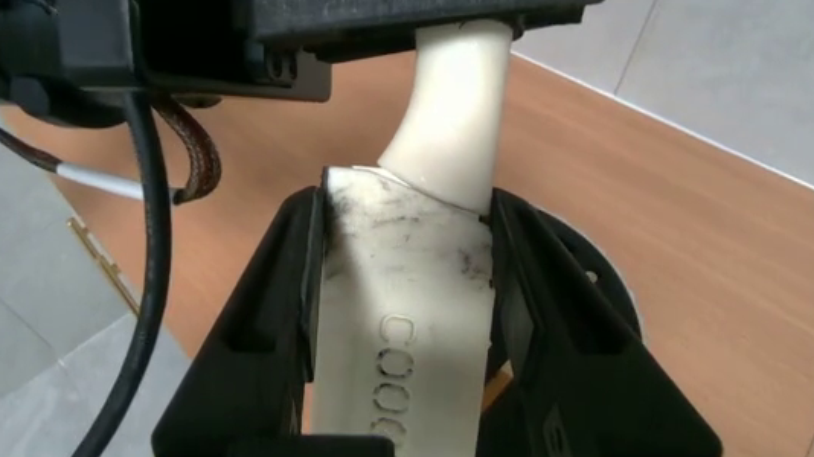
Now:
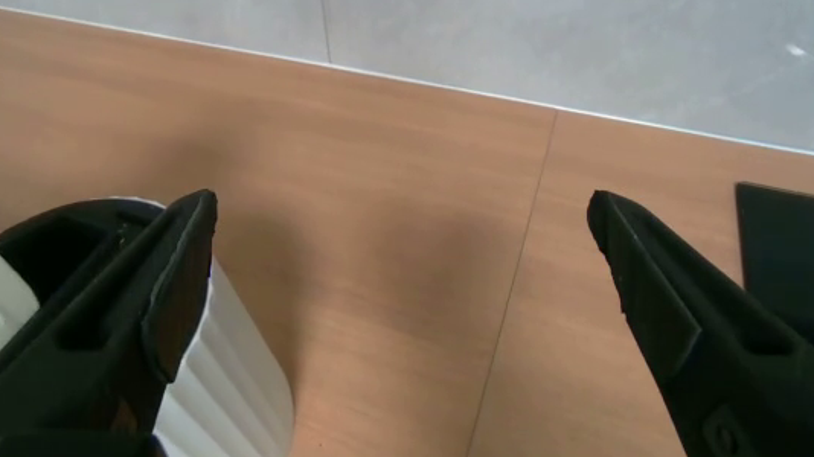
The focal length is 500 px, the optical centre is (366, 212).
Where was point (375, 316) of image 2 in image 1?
hidden
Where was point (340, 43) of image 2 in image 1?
[639, 78]
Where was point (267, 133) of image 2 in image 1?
[538, 149]
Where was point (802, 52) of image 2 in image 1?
out of view
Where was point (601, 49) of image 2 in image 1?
out of view
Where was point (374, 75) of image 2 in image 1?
[662, 121]
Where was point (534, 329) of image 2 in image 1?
out of view
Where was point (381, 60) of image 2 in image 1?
[681, 109]
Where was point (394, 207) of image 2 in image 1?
[675, 275]
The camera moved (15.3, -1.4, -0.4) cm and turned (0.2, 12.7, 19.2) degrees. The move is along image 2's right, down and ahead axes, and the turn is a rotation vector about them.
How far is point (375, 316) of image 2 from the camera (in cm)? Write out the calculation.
Same point in image 1: hidden, so can't triangulate
Estimated depth ≈ 43.0 cm
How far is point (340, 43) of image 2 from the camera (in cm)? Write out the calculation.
Same point in image 1: (639, 78)
Lens distortion: small
With the camera's turn undone = (639, 78) rotated by (-0.2, -12.7, -19.2) degrees = (458, 32)
Disparity in x = 458 - 340 = 118 px
Pixels from centre = 458 - 366 = 92 px
Depth = (focal length · move right - pixels from centre · move ahead) / disparity = (500 · 15.3 - 92 · (-0.4)) / 118 = (7650 - (-36.8)) / 118 = 7686.8 / 118 = 65.1 cm
